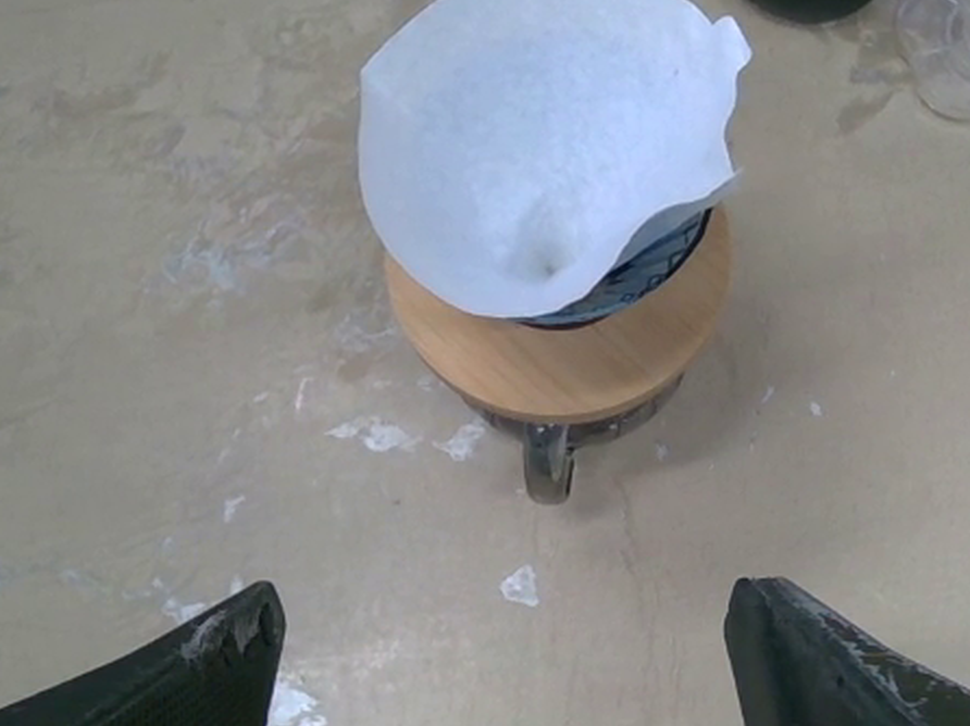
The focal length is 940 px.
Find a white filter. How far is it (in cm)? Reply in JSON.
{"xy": [549, 92], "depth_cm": 28.8}
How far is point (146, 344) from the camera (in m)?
0.43
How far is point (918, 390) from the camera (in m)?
0.42
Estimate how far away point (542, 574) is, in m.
0.40
